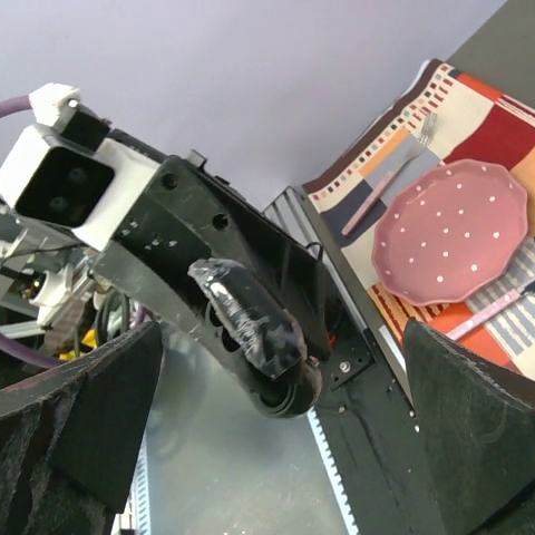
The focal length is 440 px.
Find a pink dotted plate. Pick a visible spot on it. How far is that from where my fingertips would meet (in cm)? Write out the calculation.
Where the fingertips would meet: pixel (283, 330), depth ≈ 14.9 cm
Pink dotted plate: pixel (451, 233), depth ≈ 52.9 cm
Ahead = object depth - fingertip depth = 52.9 - 14.9 = 38.0 cm
Right of the fingertips ≈ 19.5 cm
Down from the fingertips ≈ -6.6 cm
Distance = √(ahead² + right² + down²) = √(38.0² + 19.5² + (-6.6)²) = 43.2 cm
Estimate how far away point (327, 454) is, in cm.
52.2
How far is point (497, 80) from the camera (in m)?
0.594
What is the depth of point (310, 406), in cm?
16.8
